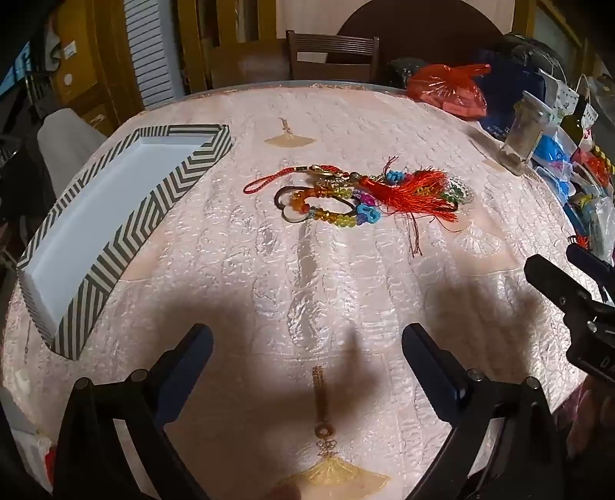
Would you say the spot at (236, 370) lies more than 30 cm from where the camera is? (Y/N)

N

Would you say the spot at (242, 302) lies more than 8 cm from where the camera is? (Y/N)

Y

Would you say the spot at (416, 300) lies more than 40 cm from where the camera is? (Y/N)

N

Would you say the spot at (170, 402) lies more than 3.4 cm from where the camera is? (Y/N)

Y

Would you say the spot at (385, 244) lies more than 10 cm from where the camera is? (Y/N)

Y

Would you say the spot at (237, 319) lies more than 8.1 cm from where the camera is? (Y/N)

Y

